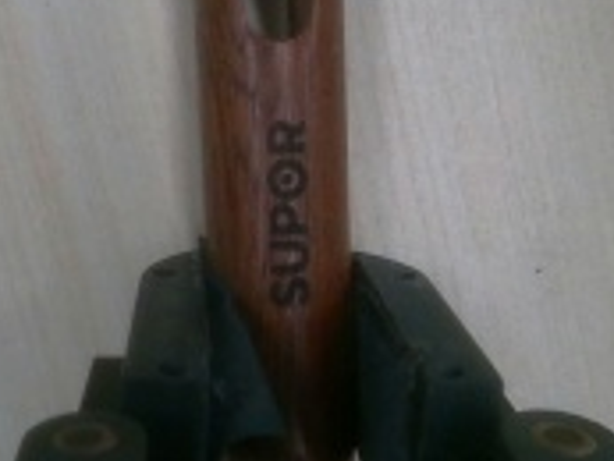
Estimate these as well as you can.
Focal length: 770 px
The point at 90,218 and the reddish-brown wooden handle at 271,104: which is further from the camera? -> the point at 90,218
Next, the distance between the point at 406,140 and the point at 356,115. (in m) -> roughly 0.008 m
Along the optical axis, what's the offset from the point at 424,370 to the point at 356,115? (in m) -> roughly 0.038 m
